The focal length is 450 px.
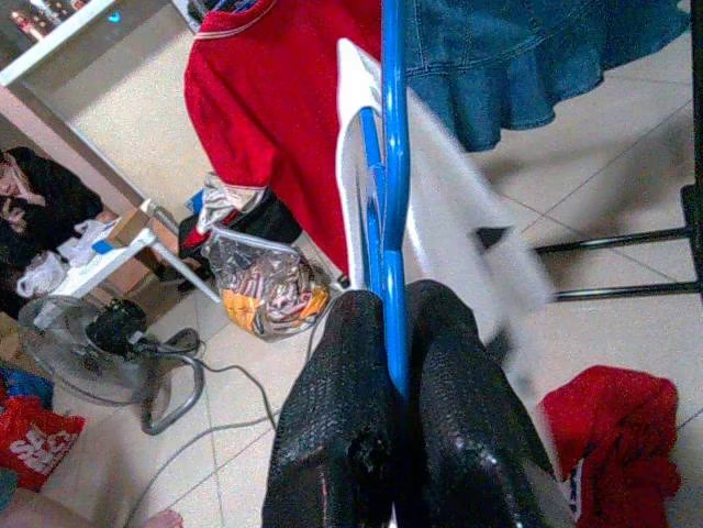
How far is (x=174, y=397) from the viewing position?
4.535ft

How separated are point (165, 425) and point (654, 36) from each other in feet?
4.76

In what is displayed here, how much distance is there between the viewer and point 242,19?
732 millimetres

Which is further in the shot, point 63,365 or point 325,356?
point 63,365

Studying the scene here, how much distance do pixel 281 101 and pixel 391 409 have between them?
2.680ft

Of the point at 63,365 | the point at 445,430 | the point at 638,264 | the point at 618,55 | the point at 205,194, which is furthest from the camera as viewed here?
the point at 205,194

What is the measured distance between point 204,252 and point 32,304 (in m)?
0.50

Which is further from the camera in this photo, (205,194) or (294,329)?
(205,194)

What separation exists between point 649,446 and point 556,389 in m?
0.15

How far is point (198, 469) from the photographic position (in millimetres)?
1152

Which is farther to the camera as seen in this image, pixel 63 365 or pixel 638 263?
pixel 63 365

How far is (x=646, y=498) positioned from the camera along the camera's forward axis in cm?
63.1

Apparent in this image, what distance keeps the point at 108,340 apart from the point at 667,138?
1.55 m

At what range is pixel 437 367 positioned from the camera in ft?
0.22

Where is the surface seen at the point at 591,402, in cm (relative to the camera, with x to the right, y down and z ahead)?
(39.3, 23.6, 71.8)

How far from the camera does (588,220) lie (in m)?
0.97

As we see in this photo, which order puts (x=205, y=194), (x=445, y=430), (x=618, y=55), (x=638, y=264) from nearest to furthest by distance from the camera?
(x=445, y=430), (x=618, y=55), (x=638, y=264), (x=205, y=194)

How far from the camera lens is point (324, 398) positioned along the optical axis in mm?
61

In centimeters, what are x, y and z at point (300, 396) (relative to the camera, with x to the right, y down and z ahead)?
(-0.8, 2.0, 6.5)

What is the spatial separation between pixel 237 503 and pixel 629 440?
829mm

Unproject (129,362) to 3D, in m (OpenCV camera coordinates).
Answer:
(-0.670, 0.314, 1.316)

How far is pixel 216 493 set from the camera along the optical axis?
1.07 m

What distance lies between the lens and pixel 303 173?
2.825 ft
